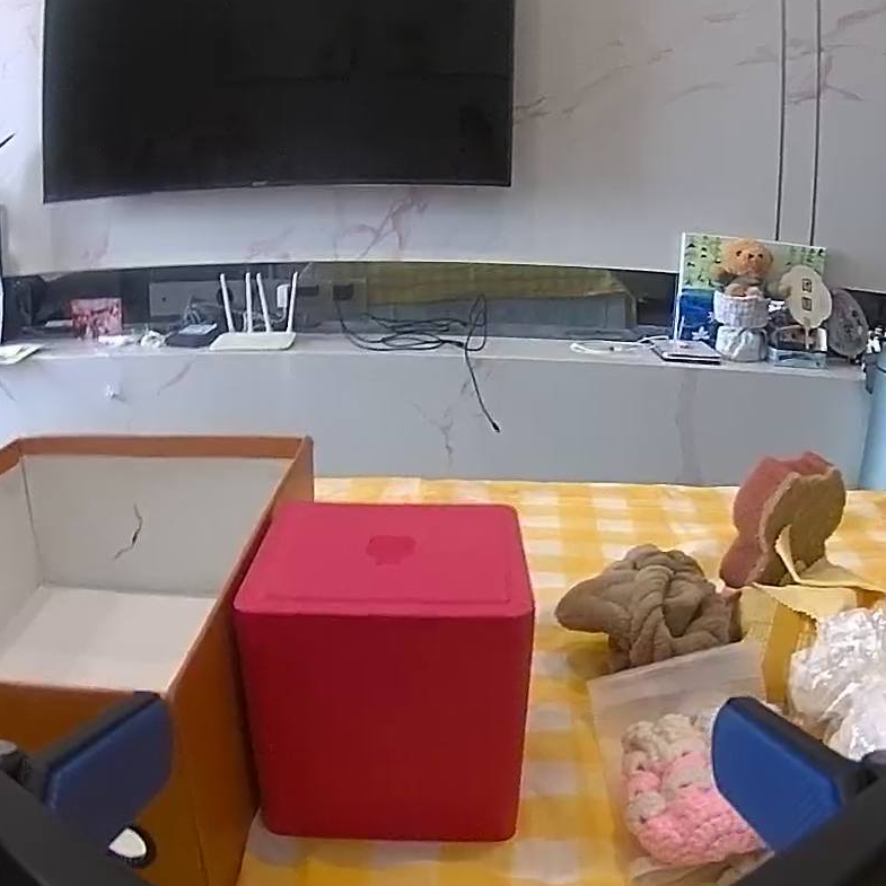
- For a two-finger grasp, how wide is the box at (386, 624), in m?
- Approximately 0.106 m.
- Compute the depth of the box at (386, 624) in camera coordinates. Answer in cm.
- Approximately 29.7 cm.
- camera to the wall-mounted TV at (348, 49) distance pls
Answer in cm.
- Approximately 167.5 cm.
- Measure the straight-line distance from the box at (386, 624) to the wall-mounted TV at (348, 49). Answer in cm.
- Approximately 174.0 cm.
